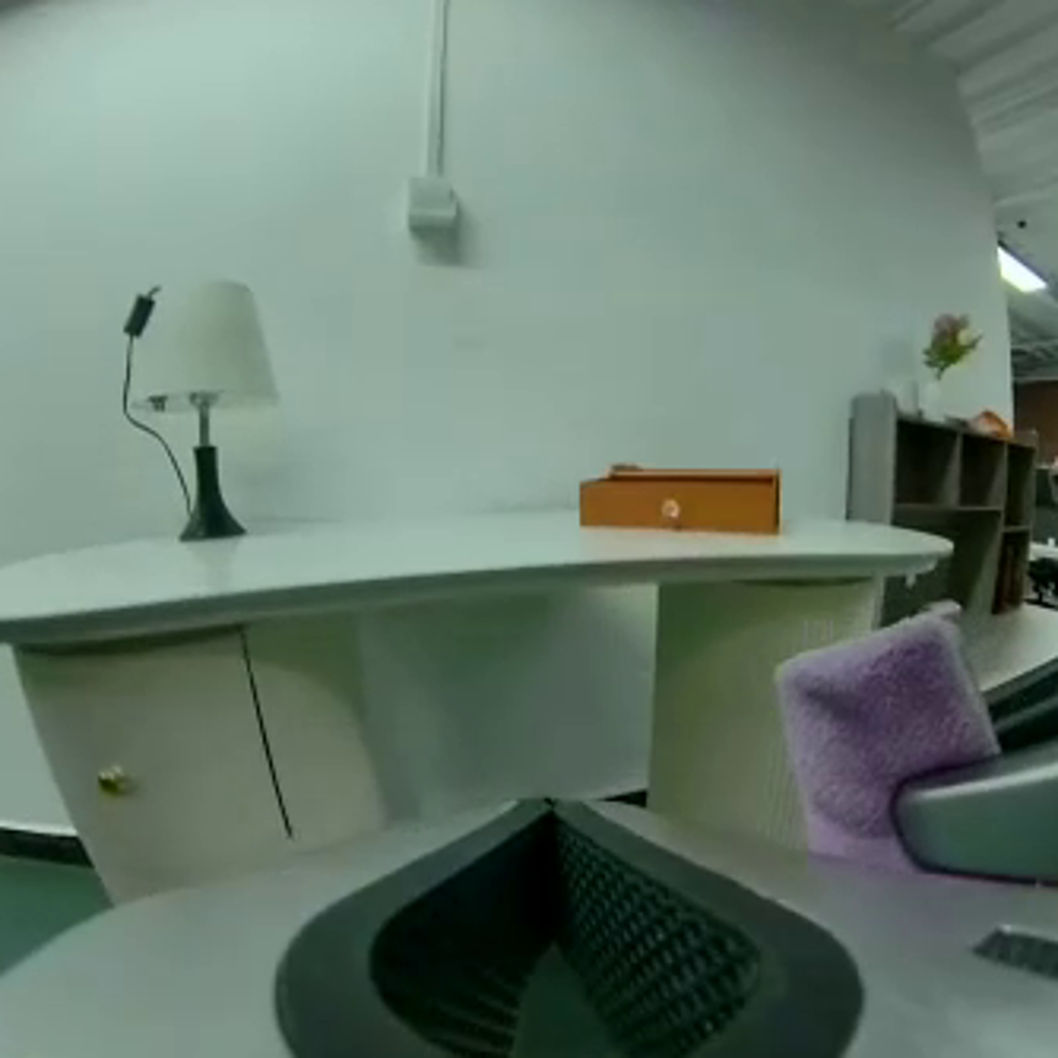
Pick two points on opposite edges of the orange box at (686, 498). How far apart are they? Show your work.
True size ≈ 23.5 cm
Edges: (580, 494), (777, 503)
Apparent size = sqrt((777 - 580)^2 + (503 - 494)^2) = 197 px
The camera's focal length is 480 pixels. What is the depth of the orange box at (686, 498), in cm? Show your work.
Depth = focal length * true size / apparent size = 480 * 23.5 / 197 = 57.3 cm
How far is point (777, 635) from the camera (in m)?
0.48
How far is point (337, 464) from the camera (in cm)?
80.1
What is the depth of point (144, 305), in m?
0.51
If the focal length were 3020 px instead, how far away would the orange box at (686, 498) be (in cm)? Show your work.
Depth = focal length * true size / apparent size = 3020 * 23.5 / 197 = 360.3 cm
